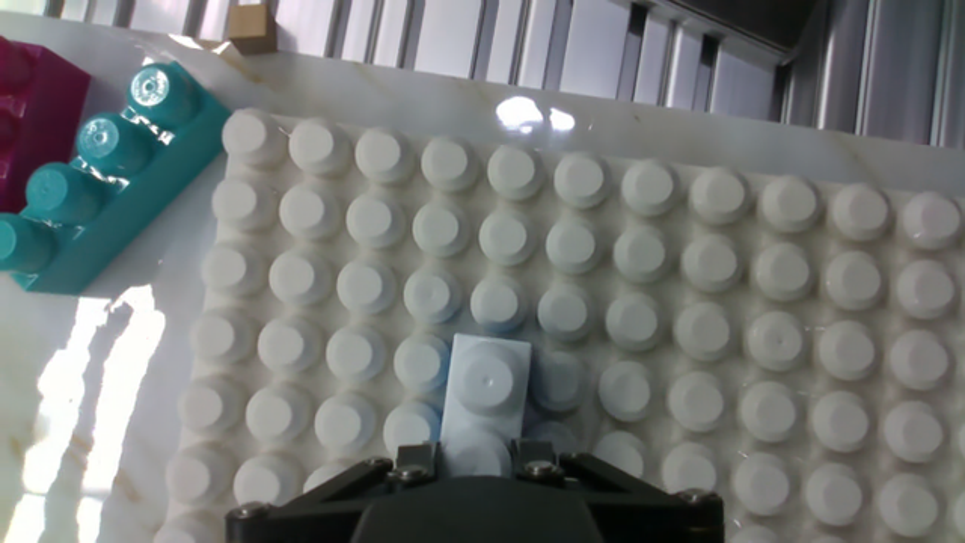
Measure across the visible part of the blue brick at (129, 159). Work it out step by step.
Real size ~ 12.2 cm
Opposite edges: (13, 277), (201, 88)
Apparent size = sqrt((201 - 13)**2 + (277 - 88)**2) = 267 px
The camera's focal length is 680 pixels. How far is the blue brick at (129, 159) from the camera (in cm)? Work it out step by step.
Distance from the camera = focal length * real size / apparent size = 680 * 12.2 / 267 = 31.1 cm
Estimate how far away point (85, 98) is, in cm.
36.8
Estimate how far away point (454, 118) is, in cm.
36.1
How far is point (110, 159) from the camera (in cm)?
30.5
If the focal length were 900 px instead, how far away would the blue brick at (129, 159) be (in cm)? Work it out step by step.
Distance from the camera = focal length * real size / apparent size = 900 * 12.2 / 267 = 41.1 cm
